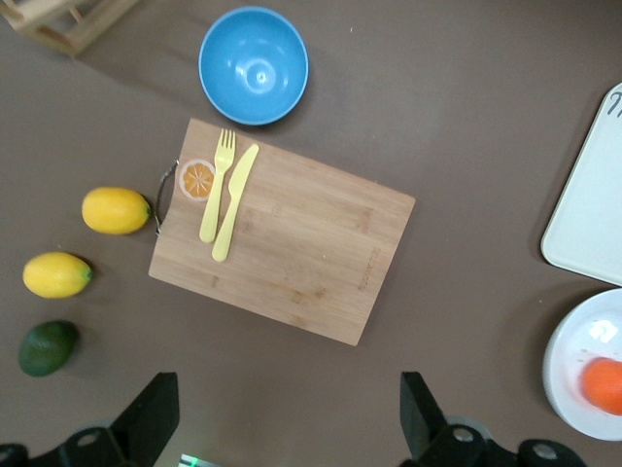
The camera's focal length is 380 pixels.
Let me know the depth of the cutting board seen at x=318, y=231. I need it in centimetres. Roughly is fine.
53cm
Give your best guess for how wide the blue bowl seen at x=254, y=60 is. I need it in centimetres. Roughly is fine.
13cm
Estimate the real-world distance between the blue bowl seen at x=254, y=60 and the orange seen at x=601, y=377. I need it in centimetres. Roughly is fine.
68cm
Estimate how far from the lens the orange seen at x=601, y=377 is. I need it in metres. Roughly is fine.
0.56m
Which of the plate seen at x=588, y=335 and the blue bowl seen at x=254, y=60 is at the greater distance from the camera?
the plate
